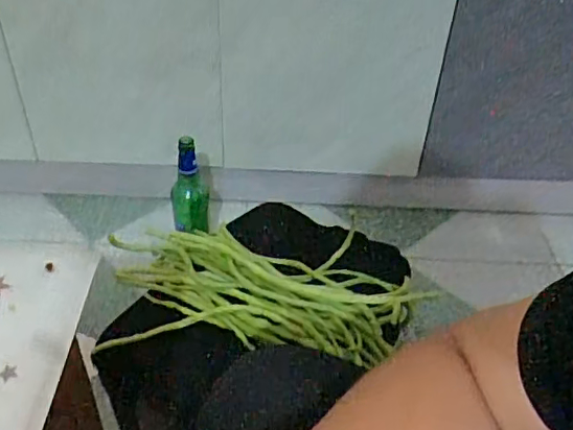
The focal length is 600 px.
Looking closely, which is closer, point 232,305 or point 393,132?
point 232,305

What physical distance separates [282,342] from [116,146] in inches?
24.03

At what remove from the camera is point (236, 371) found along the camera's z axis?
739 mm

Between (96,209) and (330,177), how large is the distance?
1.745 ft

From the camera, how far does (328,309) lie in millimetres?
715

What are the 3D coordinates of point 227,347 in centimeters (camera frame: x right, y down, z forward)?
(-7.2, 16.2, 72.9)

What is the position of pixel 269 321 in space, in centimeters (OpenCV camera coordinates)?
(-2.1, 12.8, 71.6)

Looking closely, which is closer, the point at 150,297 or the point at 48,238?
the point at 150,297

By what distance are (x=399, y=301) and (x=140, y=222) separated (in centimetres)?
70.1

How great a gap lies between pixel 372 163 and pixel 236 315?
0.593 meters

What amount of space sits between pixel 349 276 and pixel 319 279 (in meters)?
0.040

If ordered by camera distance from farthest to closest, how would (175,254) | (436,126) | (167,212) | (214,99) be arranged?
(167,212) > (436,126) > (214,99) > (175,254)

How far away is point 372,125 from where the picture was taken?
1.121m

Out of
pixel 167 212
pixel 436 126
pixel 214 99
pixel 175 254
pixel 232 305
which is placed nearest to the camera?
pixel 232 305

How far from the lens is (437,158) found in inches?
45.32

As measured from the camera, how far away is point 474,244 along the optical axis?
3.869 ft

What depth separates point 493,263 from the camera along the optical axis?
1.157 meters

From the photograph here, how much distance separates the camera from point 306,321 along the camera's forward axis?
28.25 inches

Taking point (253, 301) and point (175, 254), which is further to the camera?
point (175, 254)

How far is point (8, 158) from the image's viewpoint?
4.029ft

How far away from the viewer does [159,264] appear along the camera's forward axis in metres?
0.788

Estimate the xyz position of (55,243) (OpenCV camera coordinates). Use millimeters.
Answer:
(-467, 58, 1187)

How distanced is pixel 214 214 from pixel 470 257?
1.685 ft
